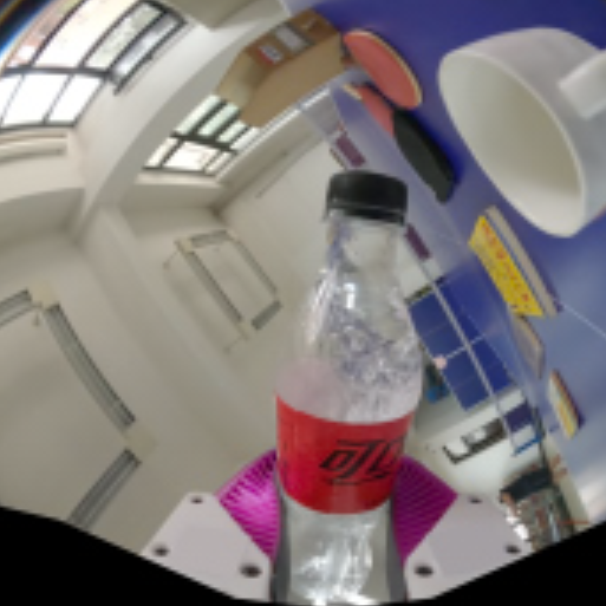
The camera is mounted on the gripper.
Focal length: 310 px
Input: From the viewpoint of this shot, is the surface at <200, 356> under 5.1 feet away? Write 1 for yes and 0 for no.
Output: 0
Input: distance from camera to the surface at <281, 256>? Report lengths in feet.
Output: 21.8 feet.
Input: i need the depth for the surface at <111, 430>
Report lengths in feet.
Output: 7.1 feet.
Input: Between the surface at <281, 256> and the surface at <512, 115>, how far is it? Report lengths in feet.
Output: 21.7 feet.
